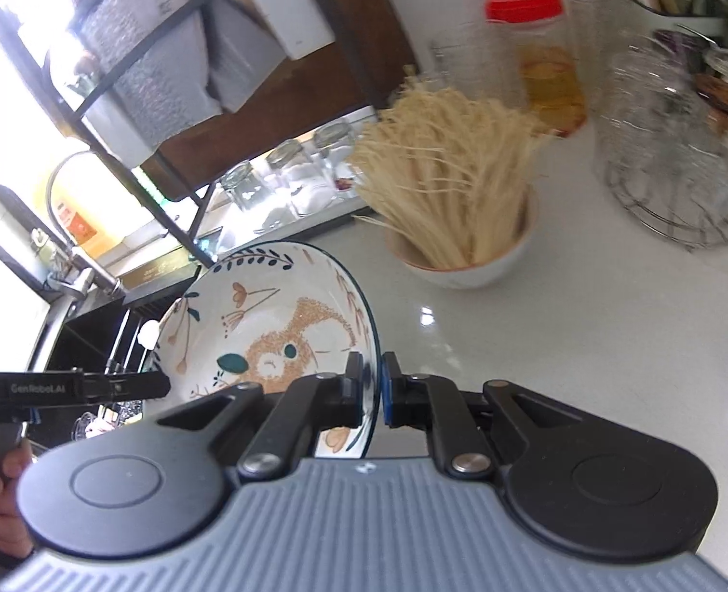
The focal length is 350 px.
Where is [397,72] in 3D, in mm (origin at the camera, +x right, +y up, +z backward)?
(40, 260, -357)

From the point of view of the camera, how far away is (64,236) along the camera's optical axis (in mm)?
535

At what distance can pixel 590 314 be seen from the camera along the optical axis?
0.770 feet

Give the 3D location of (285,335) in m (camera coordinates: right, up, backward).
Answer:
(-0.044, -0.022, -0.196)

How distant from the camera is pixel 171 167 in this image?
1.350 feet

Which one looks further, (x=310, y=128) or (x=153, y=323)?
(x=153, y=323)

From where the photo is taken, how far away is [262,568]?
0.034m

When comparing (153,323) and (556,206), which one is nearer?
(556,206)

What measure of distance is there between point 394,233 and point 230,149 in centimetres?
28.1

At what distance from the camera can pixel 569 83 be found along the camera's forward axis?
12.04 inches

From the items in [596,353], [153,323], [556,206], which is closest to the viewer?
[596,353]

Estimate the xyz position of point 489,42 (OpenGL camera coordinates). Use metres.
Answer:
(0.118, 0.236, -0.257)

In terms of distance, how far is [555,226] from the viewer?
291 millimetres

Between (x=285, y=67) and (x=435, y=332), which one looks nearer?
(x=435, y=332)

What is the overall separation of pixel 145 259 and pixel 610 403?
787mm

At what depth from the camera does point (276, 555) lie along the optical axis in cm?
3.7

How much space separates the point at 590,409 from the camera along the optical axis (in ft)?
0.656

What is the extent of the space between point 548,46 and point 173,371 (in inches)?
17.80

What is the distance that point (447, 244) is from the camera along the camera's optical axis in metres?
0.261

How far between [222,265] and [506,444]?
190 mm

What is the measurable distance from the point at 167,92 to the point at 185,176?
175 millimetres

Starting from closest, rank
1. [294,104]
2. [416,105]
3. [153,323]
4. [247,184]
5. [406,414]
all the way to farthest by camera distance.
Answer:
[406,414] → [416,105] → [294,104] → [247,184] → [153,323]

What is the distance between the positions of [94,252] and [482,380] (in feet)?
2.758
